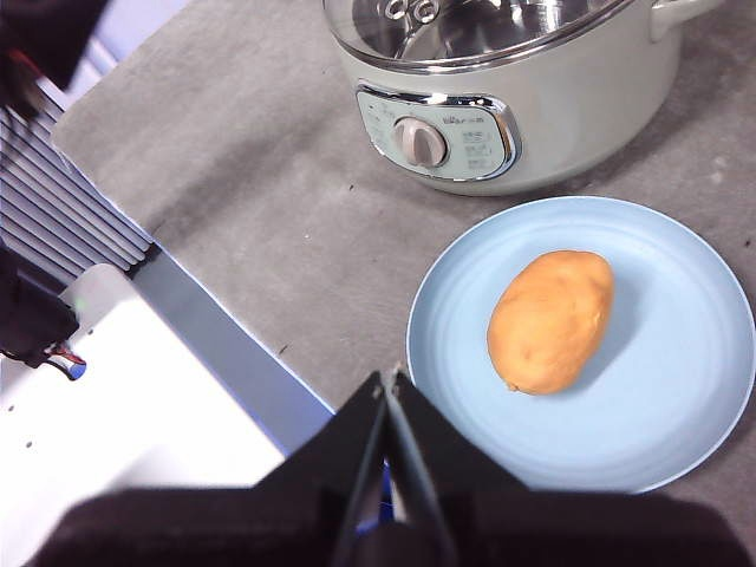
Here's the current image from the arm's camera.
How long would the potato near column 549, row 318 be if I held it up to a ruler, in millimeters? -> 88 millimeters
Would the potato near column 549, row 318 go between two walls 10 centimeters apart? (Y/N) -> Y
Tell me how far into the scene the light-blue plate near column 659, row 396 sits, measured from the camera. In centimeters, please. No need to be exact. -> 31 centimeters
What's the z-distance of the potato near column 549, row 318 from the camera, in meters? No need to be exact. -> 0.30 meters
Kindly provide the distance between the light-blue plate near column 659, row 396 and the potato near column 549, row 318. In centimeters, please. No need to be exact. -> 8 centimeters
